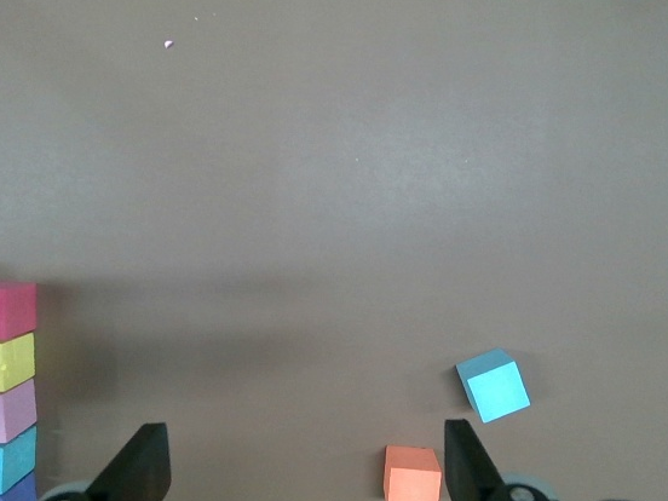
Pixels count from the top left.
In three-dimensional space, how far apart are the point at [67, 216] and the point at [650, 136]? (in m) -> Around 0.742 meters, point to point.
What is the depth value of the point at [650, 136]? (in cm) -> Roughly 58.0 centimeters.
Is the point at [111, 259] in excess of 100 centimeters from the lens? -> No
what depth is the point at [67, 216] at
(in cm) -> Looks like 59.3 centimeters.
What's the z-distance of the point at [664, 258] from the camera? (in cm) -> I'd estimate 59.1 centimeters.
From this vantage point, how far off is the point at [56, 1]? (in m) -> The camera is 0.572 meters from the point at [56, 1].
